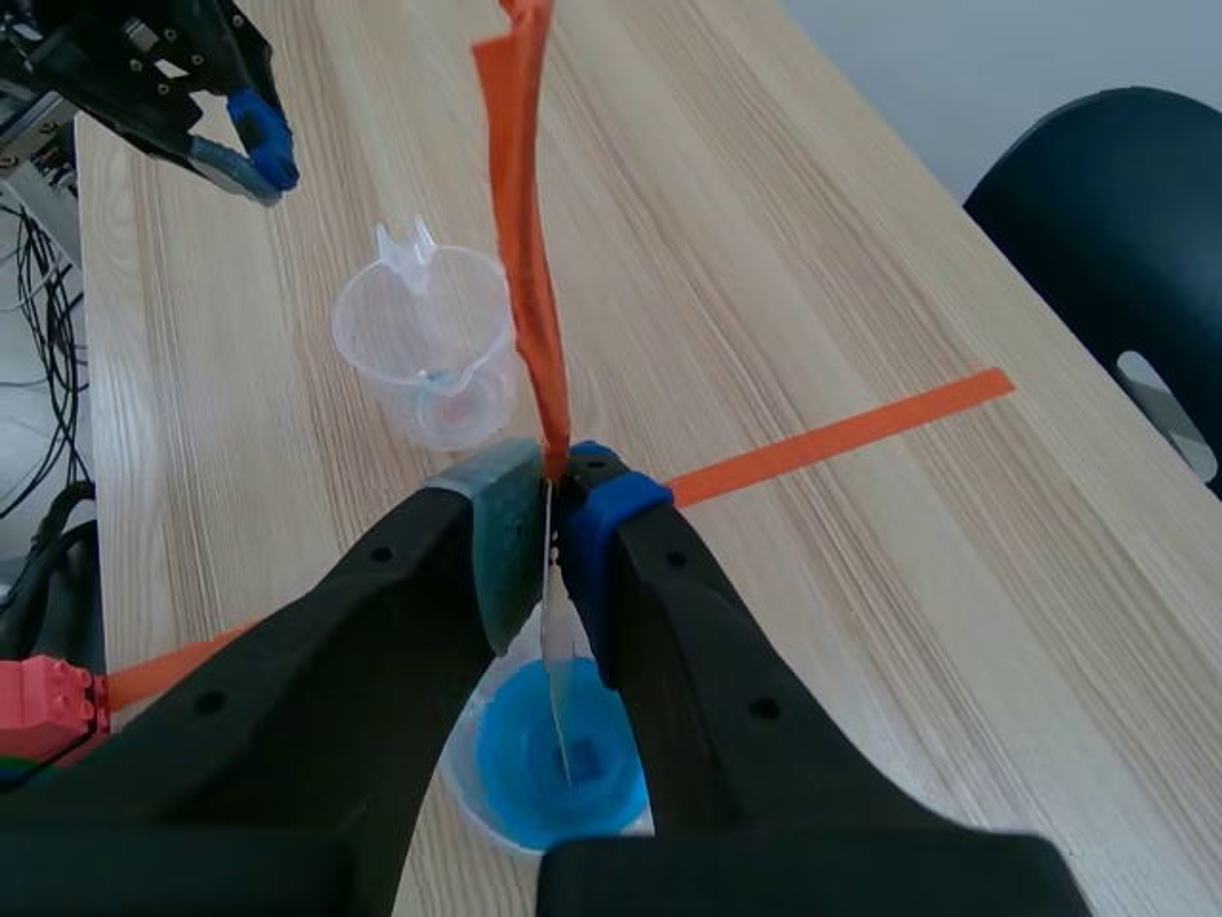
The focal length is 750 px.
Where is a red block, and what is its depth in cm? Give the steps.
Location: (48, 709)
Edges: (54, 658), (54, 755)
Size in the image = 755 − 658 = 97 px
True size ≈ 4.5 cm
Depth = focal length × true size / size in the image = 750 × 4.5 / 97 = 34.8 cm
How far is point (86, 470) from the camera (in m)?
1.188
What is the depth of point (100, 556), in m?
0.411
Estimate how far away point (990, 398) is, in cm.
45.8
